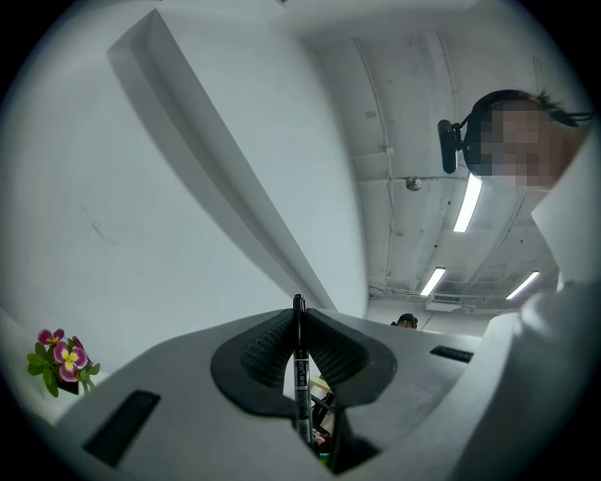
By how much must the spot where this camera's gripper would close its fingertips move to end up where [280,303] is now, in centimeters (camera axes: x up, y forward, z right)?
(-33.3, 70.2, -12.3)

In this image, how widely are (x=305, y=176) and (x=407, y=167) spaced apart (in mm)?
1808

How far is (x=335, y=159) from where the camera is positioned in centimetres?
109.6

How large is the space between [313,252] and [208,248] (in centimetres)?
52.7

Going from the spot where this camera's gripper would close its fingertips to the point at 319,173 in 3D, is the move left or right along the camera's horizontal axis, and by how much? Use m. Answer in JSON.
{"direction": "right", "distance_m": 0.120}

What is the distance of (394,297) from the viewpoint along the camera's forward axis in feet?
12.481

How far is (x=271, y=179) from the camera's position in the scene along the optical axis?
0.503 m

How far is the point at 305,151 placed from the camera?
69.7 cm

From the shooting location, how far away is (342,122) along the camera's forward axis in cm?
132.7

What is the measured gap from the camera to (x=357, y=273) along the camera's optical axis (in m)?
2.019

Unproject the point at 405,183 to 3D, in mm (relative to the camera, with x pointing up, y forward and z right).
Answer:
(772, 1604, 1446)

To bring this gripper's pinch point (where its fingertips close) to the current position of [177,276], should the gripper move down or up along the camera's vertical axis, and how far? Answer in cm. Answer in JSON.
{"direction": "down", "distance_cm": 6.7}

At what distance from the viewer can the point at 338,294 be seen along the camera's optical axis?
1.266 meters

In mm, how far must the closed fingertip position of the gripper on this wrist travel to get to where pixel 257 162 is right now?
487

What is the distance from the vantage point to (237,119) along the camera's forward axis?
1.154 ft

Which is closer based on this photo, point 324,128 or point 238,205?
point 238,205

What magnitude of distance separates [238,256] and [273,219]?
22.2 centimetres

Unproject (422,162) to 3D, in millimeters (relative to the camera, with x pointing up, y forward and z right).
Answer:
(1042, 1398, 1635)

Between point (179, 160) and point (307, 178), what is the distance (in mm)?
579

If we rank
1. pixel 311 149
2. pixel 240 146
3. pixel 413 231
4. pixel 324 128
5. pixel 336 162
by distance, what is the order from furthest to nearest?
pixel 413 231, pixel 336 162, pixel 324 128, pixel 311 149, pixel 240 146

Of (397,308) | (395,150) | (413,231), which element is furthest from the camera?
(397,308)

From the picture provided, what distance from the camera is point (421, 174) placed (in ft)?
4.963

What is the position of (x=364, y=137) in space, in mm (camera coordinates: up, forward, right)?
(1225, 1391, 781)

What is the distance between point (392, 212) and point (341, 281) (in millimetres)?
1389

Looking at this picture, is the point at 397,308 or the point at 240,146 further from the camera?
the point at 397,308

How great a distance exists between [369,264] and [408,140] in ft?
8.570

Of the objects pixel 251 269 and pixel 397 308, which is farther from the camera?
pixel 397 308
